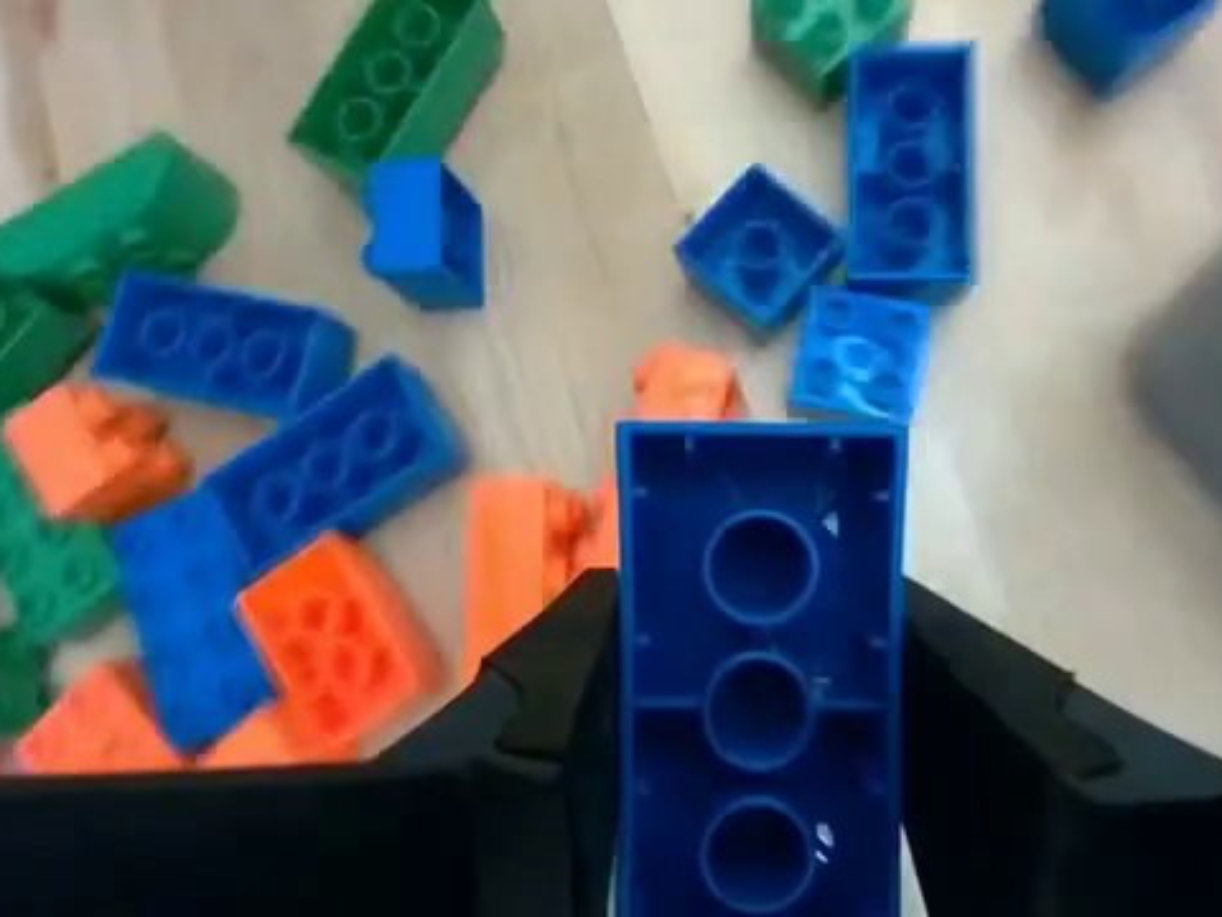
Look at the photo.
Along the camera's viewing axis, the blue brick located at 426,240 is 22 cm out.
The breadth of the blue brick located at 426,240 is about 3 cm.
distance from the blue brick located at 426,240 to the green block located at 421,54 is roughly 6 cm
